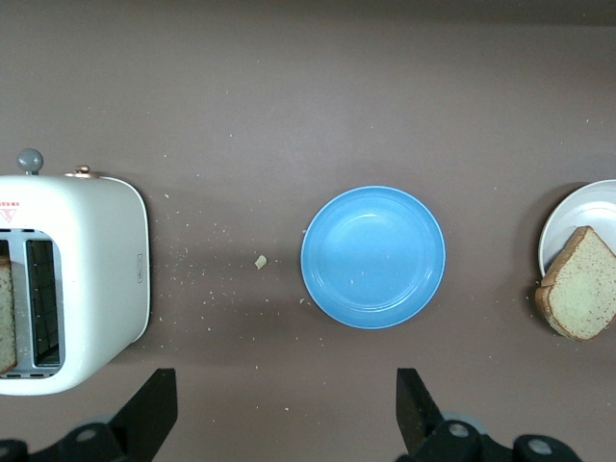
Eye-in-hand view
Answer right or left: where is the toaster relative to the blue plate at (372, 249) in the photo?
left
Is the blue plate at (372, 249) farther from the camera or closer to it than the toaster?
farther
